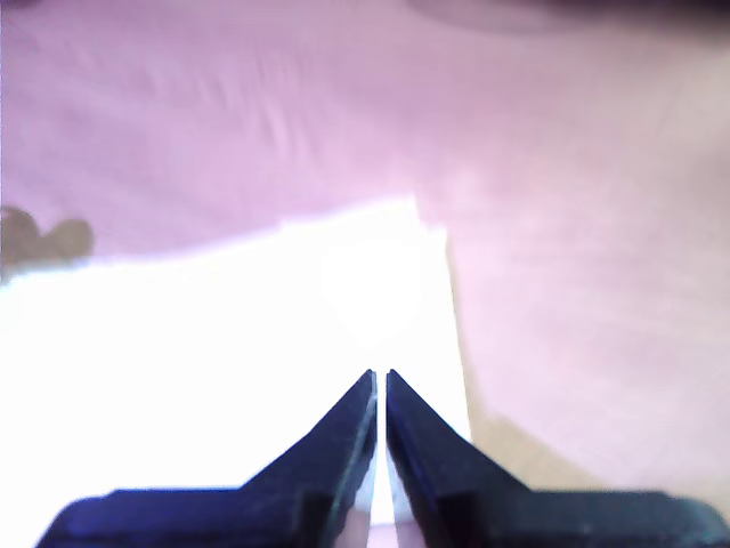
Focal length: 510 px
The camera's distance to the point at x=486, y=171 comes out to 26 centimeters.
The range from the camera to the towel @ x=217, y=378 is 23 centimeters.
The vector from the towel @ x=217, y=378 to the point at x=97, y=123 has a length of 23 centimeters.
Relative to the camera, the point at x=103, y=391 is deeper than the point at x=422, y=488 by 16 centimeters.
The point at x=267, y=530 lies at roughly 5 centimeters from the camera.
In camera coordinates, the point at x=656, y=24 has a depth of 30 centimeters.
